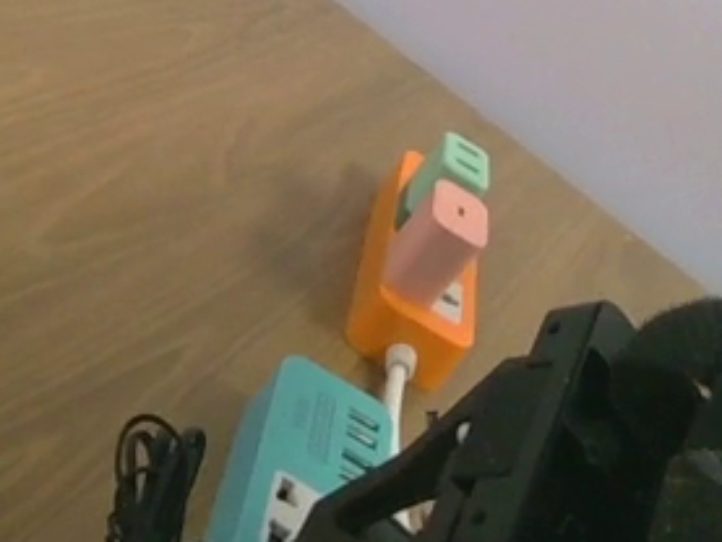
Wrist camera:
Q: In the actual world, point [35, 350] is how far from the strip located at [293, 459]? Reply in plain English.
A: Straight-line distance, point [35, 350] to the strip located at [293, 459]: 100 mm.
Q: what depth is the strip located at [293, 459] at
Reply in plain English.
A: From where the picture was taken, the strip located at [293, 459] is about 353 mm away.
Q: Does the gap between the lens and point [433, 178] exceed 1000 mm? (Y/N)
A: N.
